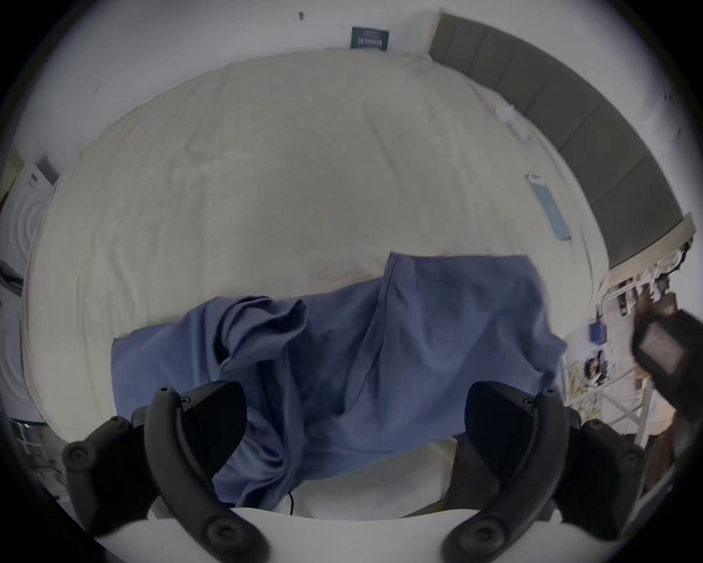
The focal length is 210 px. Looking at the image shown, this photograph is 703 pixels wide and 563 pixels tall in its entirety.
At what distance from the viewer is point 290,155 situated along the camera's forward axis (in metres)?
0.187

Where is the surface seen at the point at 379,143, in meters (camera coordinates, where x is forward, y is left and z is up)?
(0.211, -0.032, 0.164)

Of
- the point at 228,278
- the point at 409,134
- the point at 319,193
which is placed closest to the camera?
the point at 228,278

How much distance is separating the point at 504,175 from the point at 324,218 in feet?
0.978

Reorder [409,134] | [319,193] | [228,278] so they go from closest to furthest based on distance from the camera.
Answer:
[228,278] → [319,193] → [409,134]

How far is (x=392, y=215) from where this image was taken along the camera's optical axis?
7.12 inches

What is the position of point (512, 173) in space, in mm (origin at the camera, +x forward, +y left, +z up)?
(253, -271, 184)

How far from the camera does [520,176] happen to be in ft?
0.843

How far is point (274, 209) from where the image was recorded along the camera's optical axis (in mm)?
164

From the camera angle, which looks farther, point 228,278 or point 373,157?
point 373,157

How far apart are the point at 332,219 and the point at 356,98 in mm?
251

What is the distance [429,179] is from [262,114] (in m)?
0.238

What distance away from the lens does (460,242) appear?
0.612 feet

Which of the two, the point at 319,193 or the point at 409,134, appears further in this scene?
the point at 409,134

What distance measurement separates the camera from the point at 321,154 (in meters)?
0.192

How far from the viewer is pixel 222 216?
0.156 metres

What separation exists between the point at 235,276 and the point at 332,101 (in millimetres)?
286

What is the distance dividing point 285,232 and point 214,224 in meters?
0.069

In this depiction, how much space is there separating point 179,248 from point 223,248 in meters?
0.053

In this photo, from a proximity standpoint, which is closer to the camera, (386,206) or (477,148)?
(386,206)

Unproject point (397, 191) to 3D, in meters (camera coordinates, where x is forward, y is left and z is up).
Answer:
(0.191, -0.044, 0.090)

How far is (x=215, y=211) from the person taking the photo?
0.156m

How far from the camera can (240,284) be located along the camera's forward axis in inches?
5.71
